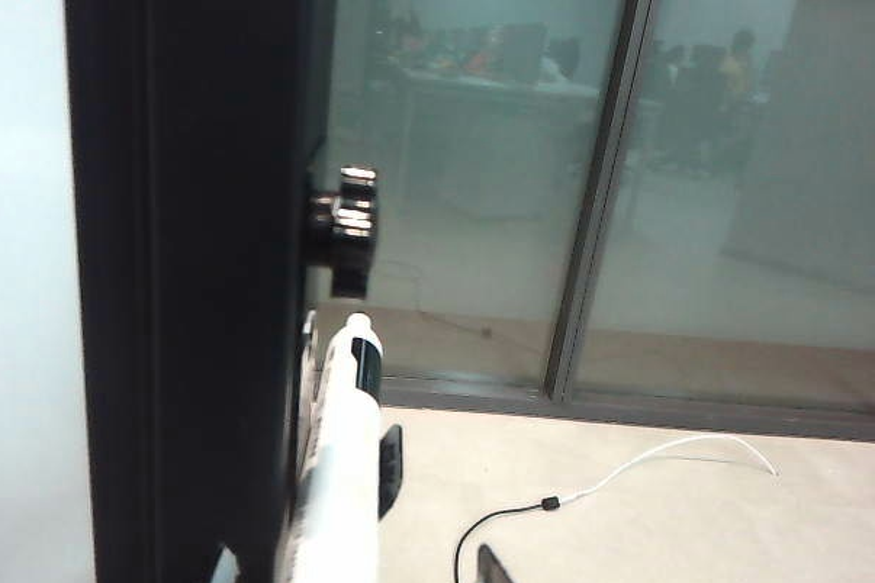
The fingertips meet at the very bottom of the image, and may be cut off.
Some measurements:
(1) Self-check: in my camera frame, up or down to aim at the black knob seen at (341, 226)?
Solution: up
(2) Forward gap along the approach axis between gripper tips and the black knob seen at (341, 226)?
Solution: 3.0 centimeters
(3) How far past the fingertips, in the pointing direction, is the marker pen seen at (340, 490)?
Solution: 1.8 centimeters
